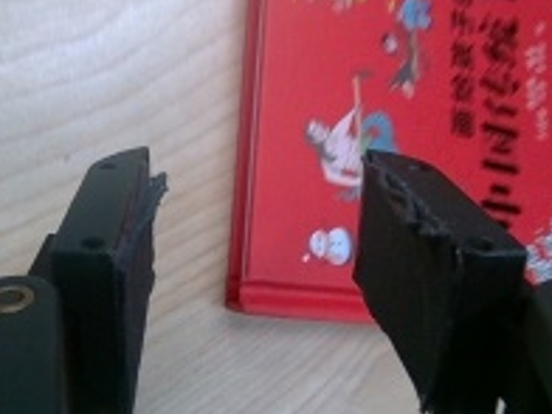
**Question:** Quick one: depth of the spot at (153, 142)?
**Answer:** 15.7cm

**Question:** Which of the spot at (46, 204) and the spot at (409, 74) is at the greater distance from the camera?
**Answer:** the spot at (409, 74)

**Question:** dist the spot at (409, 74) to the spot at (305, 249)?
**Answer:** 6.7cm

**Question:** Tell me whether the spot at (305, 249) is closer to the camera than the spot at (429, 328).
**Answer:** no

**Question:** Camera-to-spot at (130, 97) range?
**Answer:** 15.5cm

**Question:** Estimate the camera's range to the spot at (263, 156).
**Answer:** 16.1cm

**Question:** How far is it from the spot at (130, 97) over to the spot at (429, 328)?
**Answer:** 10.1cm

